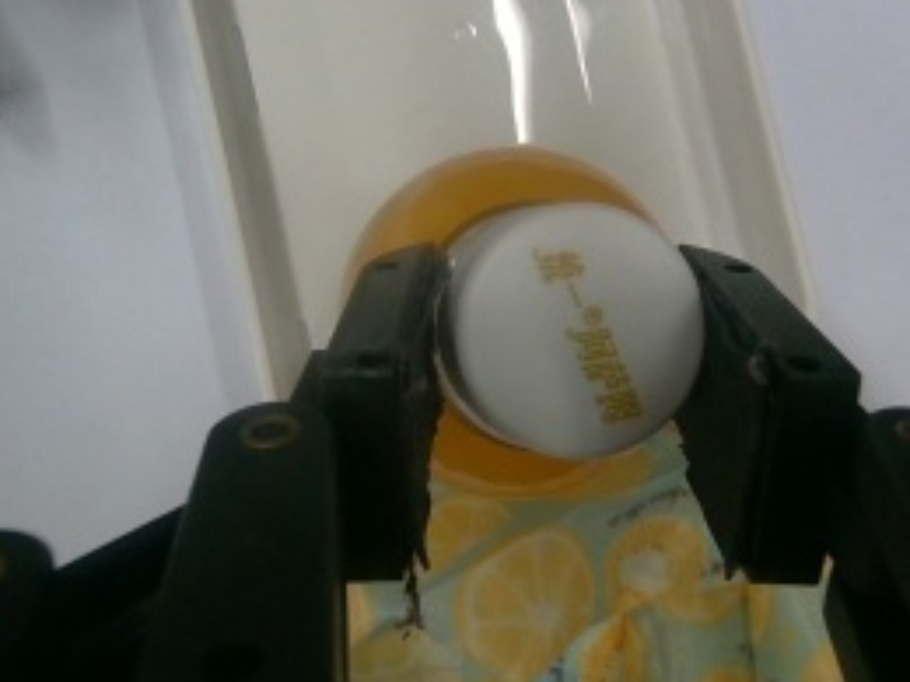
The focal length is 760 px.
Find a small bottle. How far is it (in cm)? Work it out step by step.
Location: (568, 306)
Opposite edges: (440, 350), (681, 256)
Apparent size = √((681 − 440)² + (350 − 256)²) = 259 px
Actual size ≈ 3.2 cm
Depth = focal length × actual size / apparent size = 760 × 3.2 / 259 = 9.4 cm
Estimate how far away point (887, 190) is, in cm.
34.5
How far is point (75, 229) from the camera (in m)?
0.28
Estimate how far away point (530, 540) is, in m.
0.22
